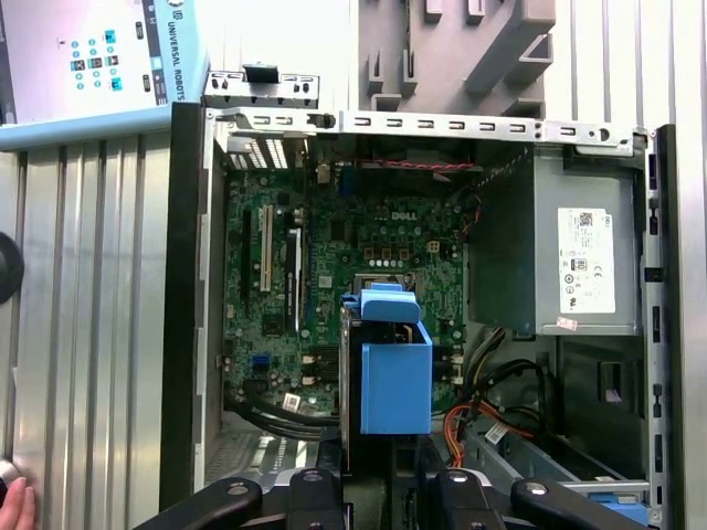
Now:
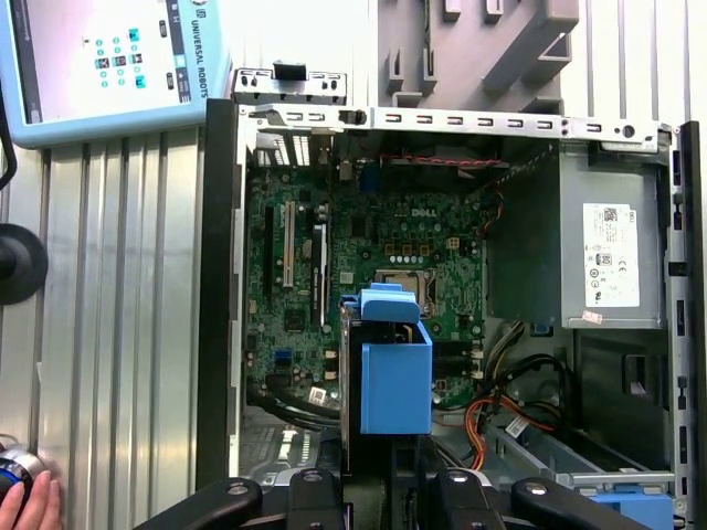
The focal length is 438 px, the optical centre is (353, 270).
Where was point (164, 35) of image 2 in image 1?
[140, 37]
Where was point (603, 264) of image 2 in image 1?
[578, 269]
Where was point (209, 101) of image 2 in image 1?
[175, 104]
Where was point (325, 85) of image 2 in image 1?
[297, 88]
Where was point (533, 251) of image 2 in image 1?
[509, 255]
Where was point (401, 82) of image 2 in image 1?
[381, 84]
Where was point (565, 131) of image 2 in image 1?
[538, 135]
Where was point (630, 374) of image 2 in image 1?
[605, 382]
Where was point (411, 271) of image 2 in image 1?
[391, 275]
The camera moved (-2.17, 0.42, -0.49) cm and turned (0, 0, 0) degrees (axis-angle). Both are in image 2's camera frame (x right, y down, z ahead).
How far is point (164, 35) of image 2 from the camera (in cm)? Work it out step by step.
Match in image 1: (140, 37)
Lens distortion: small
Corrected for the turn = (140, 37) rotated by (0, 0, 0) degrees = (140, 37)
Shift in x = 140 - 164 = -24 px
Pixels from centre = 140 - 353 = -213 px
Depth = (focal length * move right - pixels from centre * move ahead) / shift = (438 * (-2.17) - (-213) * (-0.49)) / (-24) = (-950.46 - 104.37) / (-24) = -1054.83 / (-24) = 44.0 cm
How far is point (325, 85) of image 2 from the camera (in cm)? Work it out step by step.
Match in image 1: (297, 88)
Lens distortion: small
Corrected for the turn = (297, 88) rotated by (0, 0, 0) degrees = (297, 88)
Shift in x = 297 - 325 = -28 px
Pixels from centre = 297 - 353 = -56 px
Depth = (focal length * move right - pixels from centre * move ahead) / shift = (438 * (-2.17) - (-56) * (-0.49)) / (-28) = (-950.46 - 27.44) / (-28) = -977.9 / (-28) = 34.9 cm
